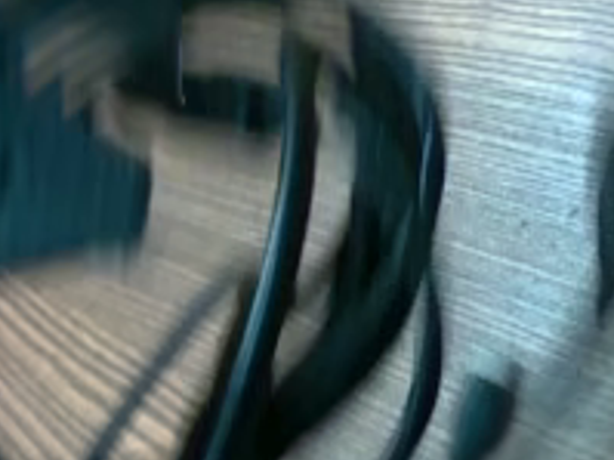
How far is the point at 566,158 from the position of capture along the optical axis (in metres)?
0.252

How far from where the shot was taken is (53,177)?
148mm

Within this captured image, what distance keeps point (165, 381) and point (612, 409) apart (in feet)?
0.548

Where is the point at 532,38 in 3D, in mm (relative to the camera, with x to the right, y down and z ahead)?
(62, -53, 275)

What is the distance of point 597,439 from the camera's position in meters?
0.217

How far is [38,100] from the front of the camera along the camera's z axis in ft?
0.489

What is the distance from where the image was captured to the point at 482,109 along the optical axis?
27.9 centimetres

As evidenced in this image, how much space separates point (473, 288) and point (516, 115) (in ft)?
0.160

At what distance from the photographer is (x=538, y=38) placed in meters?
0.273

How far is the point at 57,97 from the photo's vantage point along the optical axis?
150 mm

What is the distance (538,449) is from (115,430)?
169 millimetres

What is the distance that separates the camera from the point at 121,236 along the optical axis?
15.0 cm

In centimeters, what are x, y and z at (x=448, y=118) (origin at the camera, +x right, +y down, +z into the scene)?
(4.1, -3.1, 28.7)

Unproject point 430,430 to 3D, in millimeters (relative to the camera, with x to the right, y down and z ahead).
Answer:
(31, 51, 253)

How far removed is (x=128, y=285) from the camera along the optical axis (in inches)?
14.70
